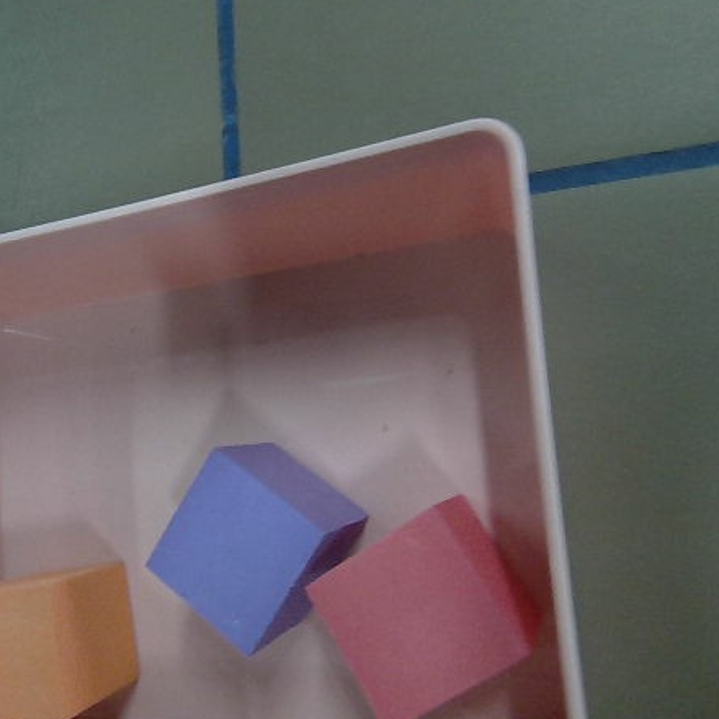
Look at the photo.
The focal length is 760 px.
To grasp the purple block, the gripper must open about 6 cm.
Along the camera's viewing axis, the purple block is 31 cm out.
